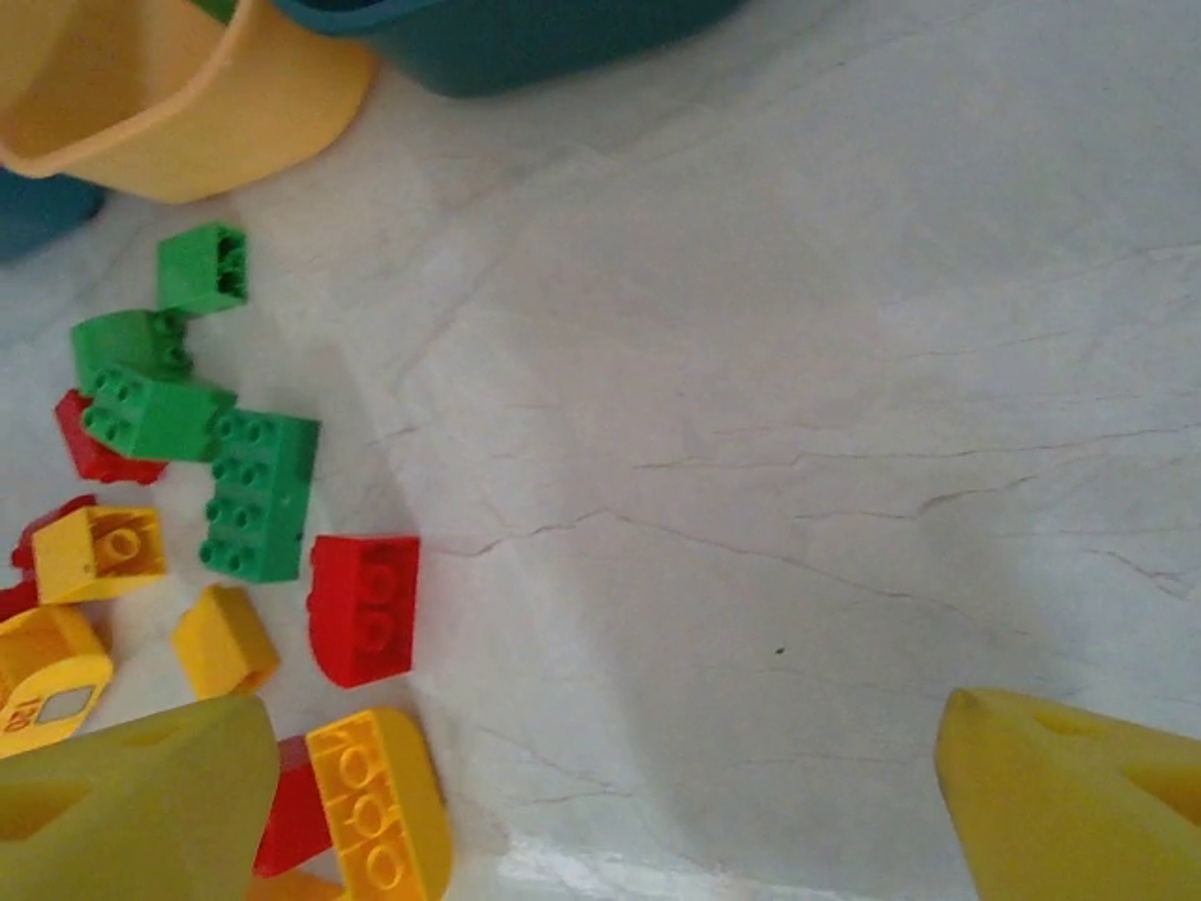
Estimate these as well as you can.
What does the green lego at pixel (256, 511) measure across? 1.4 inches
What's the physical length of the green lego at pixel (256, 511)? 2.4 inches
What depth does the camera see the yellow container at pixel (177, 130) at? 9.8 inches
